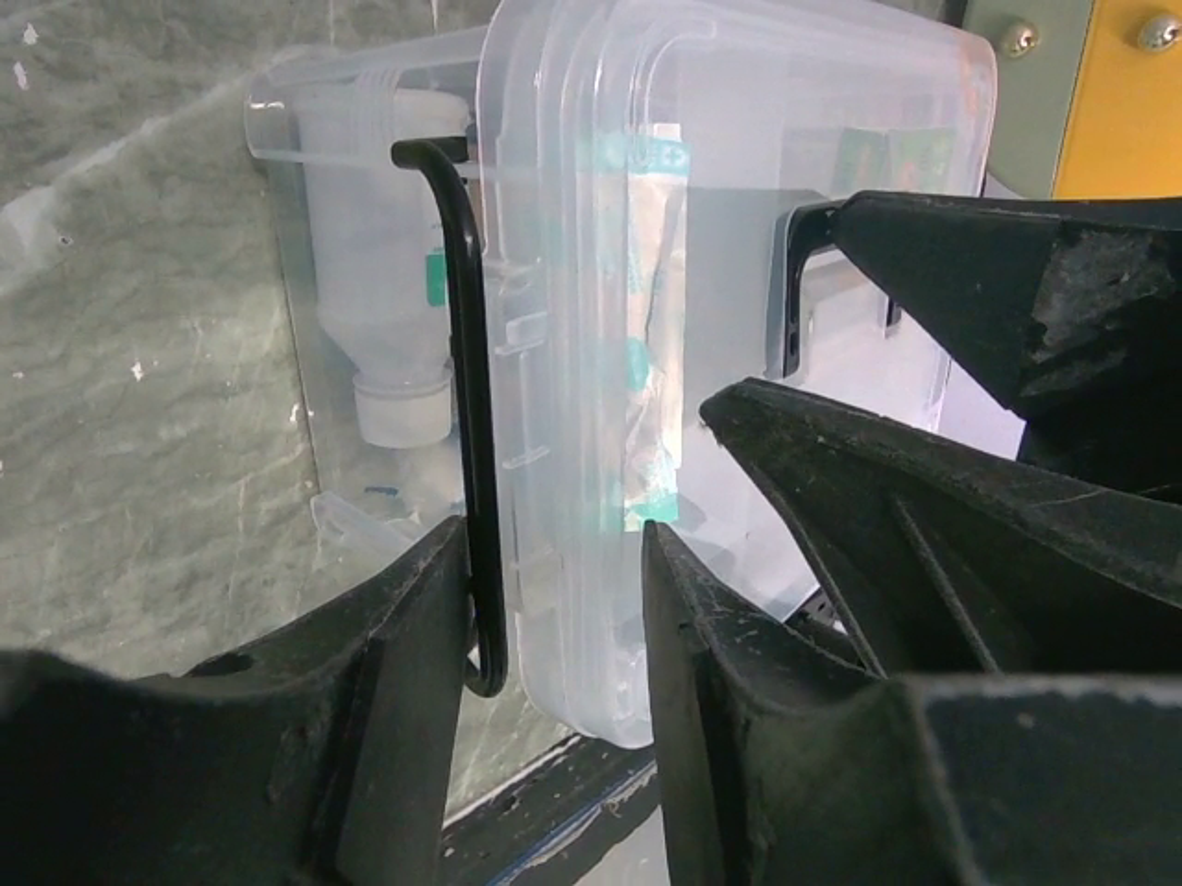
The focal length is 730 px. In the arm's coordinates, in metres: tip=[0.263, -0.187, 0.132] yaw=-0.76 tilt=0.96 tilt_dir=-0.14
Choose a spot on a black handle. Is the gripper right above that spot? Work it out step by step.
Black handle: at (429, 155)
Going straight down, the gripper lands at: (595, 538)
Offset right in the image: about -0.023 m
Offset up in the image: about 0.073 m
Image right, in the arm's axes = (cos(yaw), sin(yaw)) = (cos(-0.76), sin(-0.76)) = (0.725, -0.689)
Image up, in the arm's axes = (-sin(yaw), cos(yaw)) = (0.689, 0.725)
Move = offset right * image right + offset up * image up = -0.023 * (0.725, -0.689) + 0.073 * (0.689, 0.725) = (0.034, 0.069) m
New position = tip + move = (0.263, -0.187) + (0.034, 0.069) = (0.297, -0.118) m
Distance to move = sqrt(0.034^2 + 0.069^2) = 0.077 m
Lined up (within 0.02 m)? 0.077 >= 0.02, so no
